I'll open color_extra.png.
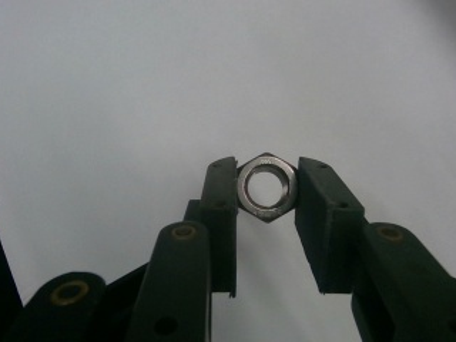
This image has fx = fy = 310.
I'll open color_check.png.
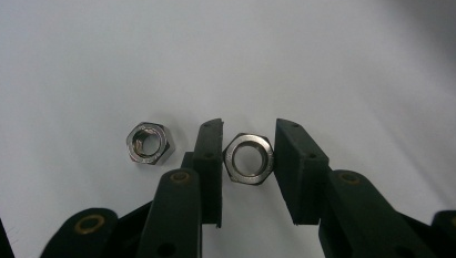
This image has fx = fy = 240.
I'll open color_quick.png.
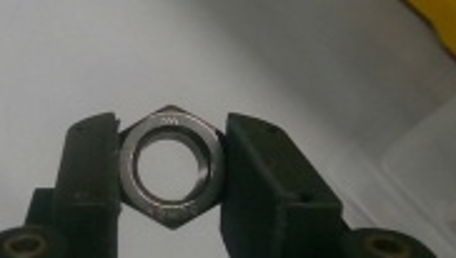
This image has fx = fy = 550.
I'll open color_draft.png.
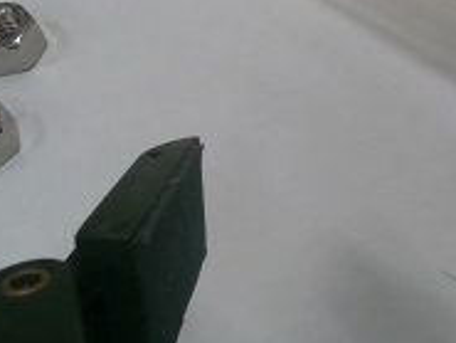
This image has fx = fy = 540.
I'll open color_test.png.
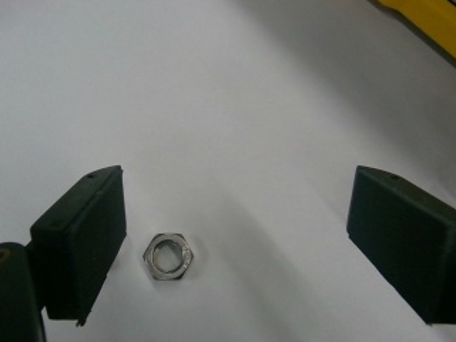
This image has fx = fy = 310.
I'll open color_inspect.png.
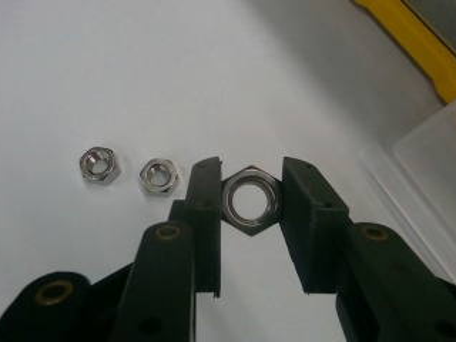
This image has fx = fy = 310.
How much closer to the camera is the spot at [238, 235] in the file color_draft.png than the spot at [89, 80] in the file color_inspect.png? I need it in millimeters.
66 millimetres
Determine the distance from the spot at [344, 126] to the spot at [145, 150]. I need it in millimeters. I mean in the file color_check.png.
approximately 107 millimetres
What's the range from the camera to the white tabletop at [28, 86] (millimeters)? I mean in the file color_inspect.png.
approximately 210 millimetres
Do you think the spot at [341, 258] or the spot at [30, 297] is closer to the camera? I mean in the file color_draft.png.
the spot at [30, 297]
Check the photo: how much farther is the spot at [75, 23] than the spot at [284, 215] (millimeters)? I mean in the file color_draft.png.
approximately 45 millimetres
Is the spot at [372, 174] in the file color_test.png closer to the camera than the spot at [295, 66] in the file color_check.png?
yes
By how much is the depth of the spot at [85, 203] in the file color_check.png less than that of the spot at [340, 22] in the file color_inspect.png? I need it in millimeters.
121 millimetres
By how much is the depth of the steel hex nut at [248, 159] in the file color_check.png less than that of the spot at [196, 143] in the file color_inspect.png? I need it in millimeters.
96 millimetres
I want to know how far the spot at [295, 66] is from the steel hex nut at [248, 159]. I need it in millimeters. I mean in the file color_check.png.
approximately 62 millimetres
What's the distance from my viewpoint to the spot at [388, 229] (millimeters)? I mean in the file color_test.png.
approximately 86 millimetres
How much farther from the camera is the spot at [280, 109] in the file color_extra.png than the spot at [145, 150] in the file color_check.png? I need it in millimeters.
24 millimetres
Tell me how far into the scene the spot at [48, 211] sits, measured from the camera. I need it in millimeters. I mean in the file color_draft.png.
approximately 161 millimetres
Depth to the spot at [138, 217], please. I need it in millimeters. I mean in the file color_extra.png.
approximately 143 millimetres
